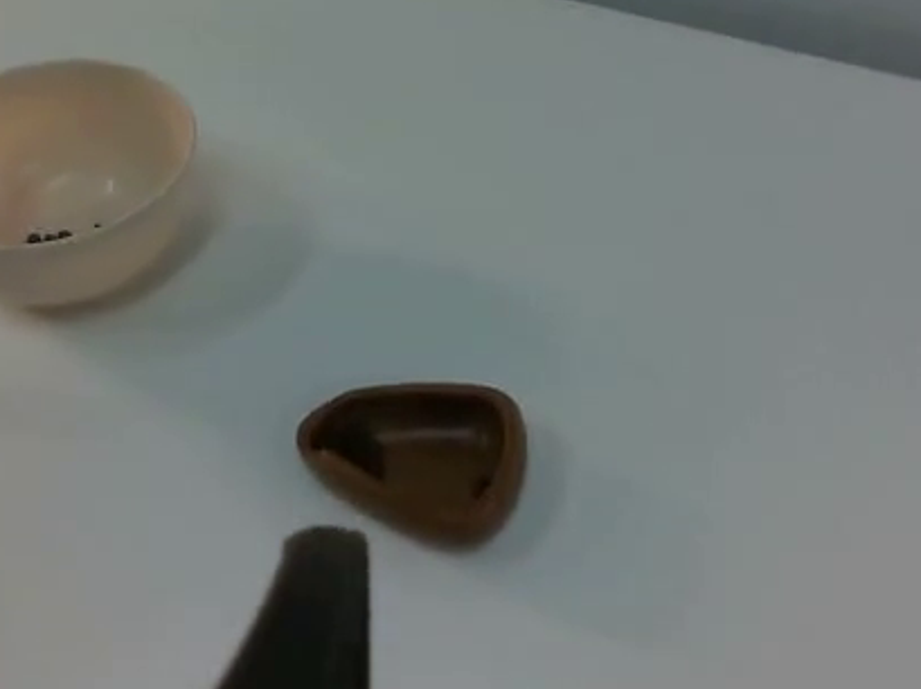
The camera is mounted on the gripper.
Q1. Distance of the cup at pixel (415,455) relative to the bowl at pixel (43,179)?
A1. 0.264 metres.

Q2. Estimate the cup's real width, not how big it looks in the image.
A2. 0.089 metres.

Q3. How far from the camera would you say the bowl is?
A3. 0.720 metres.

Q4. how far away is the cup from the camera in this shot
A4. 0.578 metres.

